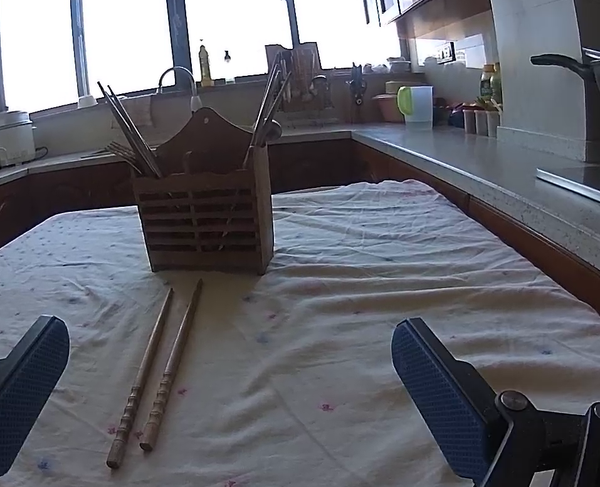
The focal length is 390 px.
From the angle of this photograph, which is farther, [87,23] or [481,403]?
[87,23]

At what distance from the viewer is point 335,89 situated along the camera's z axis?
1.760 metres

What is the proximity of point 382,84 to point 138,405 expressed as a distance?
6.339 feet

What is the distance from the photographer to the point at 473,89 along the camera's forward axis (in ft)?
4.577

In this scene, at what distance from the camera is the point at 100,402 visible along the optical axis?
224mm

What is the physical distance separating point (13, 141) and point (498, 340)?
215.2cm

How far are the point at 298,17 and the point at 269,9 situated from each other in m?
0.172

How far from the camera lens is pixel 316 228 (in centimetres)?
54.9

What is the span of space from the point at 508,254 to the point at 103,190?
59.13 inches

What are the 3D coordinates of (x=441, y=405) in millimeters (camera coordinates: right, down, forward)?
(37, 40, 86)

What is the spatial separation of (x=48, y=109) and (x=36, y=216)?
0.916 metres

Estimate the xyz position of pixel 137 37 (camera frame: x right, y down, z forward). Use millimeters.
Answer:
(-922, -1212, 1895)

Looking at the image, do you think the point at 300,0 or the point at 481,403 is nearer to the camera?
the point at 481,403

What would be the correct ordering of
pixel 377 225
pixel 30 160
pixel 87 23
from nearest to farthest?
pixel 377 225, pixel 30 160, pixel 87 23

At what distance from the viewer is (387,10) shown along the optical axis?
149.1cm

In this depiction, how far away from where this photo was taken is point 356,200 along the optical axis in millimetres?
662

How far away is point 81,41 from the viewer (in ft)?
6.038

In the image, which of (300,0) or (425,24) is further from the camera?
(300,0)

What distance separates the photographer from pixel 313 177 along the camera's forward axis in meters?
1.498

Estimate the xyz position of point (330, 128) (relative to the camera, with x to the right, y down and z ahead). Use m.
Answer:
(0.139, -0.479, 1.587)

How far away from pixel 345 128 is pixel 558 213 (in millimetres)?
1314

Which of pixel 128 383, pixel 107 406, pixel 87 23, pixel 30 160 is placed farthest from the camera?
pixel 87 23

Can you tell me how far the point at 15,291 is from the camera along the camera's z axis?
37.5 cm
